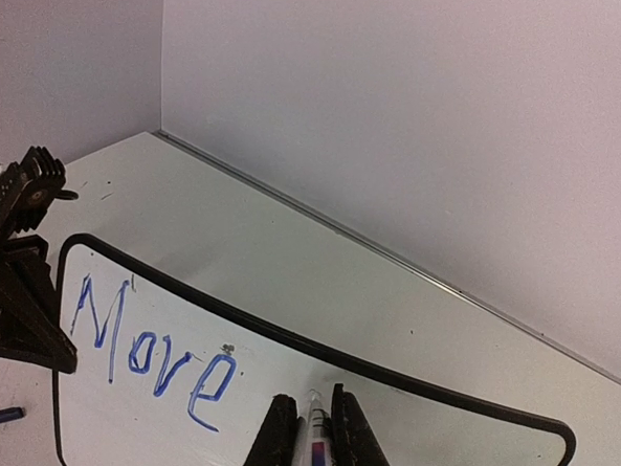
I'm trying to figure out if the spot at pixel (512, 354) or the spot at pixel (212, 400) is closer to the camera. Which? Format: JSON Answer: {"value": "spot at pixel (212, 400)"}
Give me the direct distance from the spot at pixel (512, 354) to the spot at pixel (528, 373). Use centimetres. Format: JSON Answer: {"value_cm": 3.5}
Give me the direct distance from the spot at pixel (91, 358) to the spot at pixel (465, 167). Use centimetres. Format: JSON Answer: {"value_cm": 44.0}
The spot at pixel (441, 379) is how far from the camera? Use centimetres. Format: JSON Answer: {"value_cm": 37.1}
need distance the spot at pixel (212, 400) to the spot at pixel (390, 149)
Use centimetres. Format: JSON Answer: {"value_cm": 40.0}
